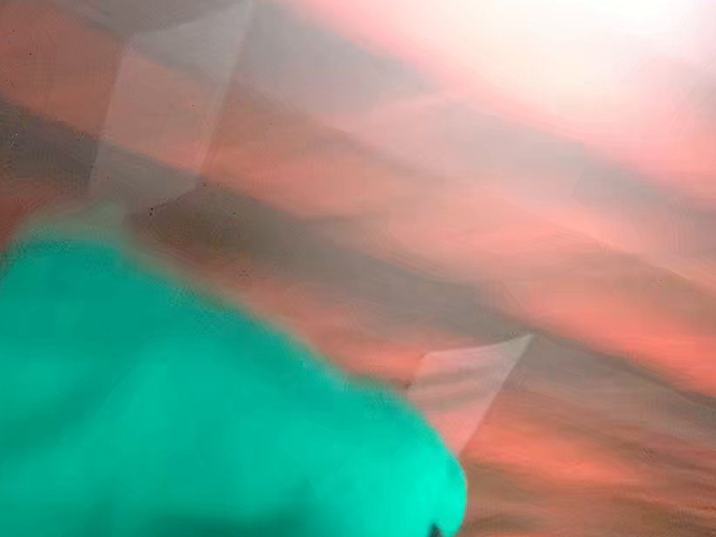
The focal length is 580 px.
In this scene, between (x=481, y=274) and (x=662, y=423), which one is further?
(x=662, y=423)

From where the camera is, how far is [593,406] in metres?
0.424

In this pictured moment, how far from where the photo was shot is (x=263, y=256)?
0.353 meters

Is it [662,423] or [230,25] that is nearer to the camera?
[230,25]

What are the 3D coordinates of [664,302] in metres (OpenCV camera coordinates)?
(0.205, 0.020, 0.388)

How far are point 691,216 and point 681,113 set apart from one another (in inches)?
2.57

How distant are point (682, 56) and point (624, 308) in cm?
15.4

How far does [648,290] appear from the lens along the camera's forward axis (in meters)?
0.383

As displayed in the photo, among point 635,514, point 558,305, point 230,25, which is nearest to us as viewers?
point 230,25

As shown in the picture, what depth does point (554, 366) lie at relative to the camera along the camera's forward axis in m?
0.406

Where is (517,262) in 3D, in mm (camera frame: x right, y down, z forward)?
(101, -5, 366)

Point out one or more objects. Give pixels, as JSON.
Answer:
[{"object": "cloth", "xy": [33, 489]}]

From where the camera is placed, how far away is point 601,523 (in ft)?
1.575

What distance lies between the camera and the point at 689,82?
1.055 ft

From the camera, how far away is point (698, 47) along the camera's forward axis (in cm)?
31.2

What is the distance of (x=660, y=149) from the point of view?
338 mm

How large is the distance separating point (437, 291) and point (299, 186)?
0.355 ft

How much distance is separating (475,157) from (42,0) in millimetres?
240
